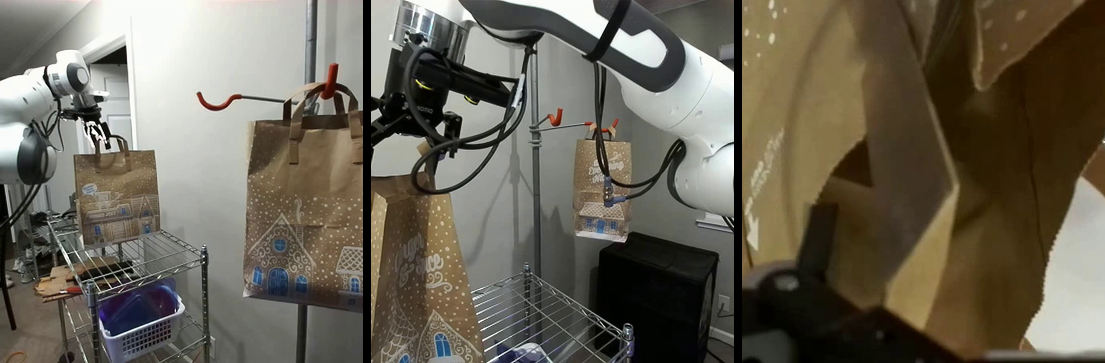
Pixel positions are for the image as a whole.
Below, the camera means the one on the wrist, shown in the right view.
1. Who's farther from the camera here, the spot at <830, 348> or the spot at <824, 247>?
The spot at <824, 247>.
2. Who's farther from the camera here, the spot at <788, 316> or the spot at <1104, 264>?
The spot at <1104, 264>.
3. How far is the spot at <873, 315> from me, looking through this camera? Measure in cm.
9.8 cm.
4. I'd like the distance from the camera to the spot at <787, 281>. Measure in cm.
11.5 cm.
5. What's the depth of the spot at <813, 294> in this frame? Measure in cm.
11.2 cm.
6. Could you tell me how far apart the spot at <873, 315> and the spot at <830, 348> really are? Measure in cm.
0.9 cm.
